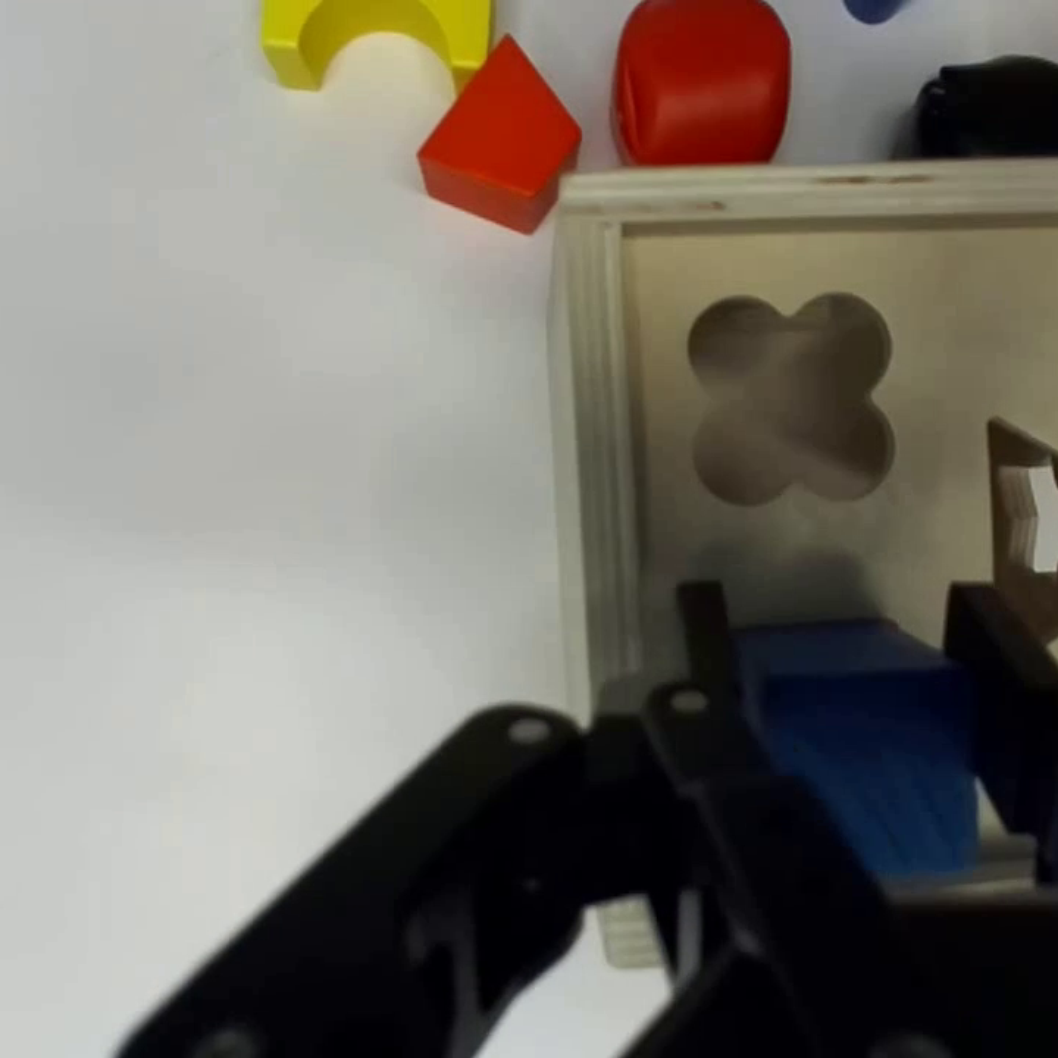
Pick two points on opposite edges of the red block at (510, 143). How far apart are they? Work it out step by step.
Real size ≈ 4.1 cm
Opposite edges: (463, 209), (550, 89)
Size in pixels = √((550 - 463)² + (209 - 89)²) = 148 px
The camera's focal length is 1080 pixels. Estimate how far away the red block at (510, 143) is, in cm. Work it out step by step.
Distance = focal length · real size / size in pixels = 1080 · 4.1 / 148 = 29.9 cm
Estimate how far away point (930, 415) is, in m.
0.202
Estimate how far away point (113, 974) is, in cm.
31.3
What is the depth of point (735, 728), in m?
0.122
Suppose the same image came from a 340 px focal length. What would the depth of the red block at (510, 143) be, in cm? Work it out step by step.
Distance = focal length · real size / size in pixels = 340 · 4.1 / 148 = 9.4 cm
